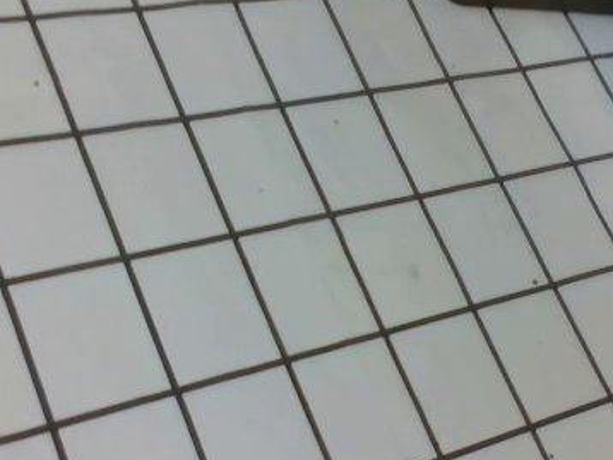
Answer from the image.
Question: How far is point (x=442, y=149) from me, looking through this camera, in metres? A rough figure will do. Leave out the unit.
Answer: 0.42

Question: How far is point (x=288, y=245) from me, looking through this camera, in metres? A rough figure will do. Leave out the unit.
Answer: 0.37

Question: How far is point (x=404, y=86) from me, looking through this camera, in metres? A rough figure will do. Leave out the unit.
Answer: 0.42

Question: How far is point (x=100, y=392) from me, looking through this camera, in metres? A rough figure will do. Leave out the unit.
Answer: 0.32

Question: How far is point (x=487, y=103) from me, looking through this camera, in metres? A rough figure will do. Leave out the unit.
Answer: 0.44

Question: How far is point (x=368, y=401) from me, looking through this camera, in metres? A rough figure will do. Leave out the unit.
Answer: 0.35

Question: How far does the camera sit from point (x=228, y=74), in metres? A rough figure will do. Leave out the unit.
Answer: 0.40

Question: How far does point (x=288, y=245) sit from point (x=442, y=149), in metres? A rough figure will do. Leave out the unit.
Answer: 0.08

